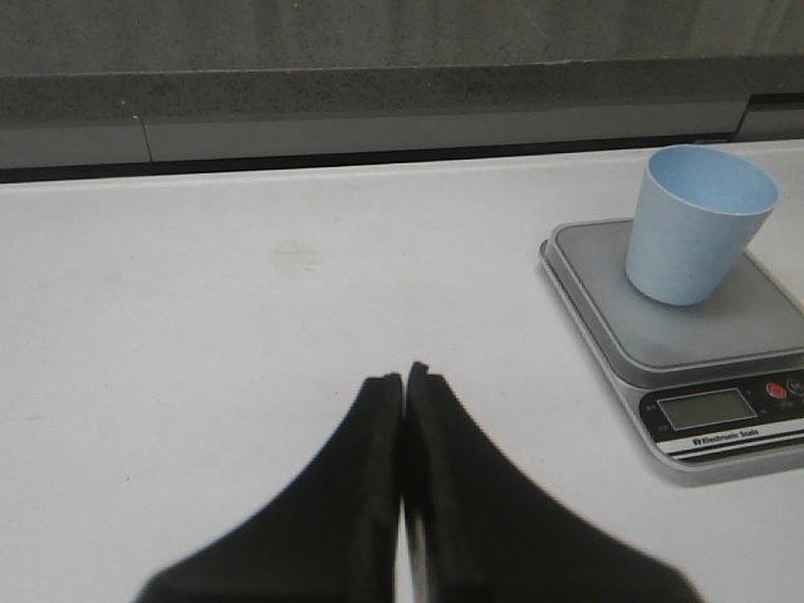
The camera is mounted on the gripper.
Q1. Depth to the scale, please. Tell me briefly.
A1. Somewhere near 38.8 cm.

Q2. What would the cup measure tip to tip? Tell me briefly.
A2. 10.1 cm, roughly.

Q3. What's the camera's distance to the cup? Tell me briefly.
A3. 35.4 cm from the camera.

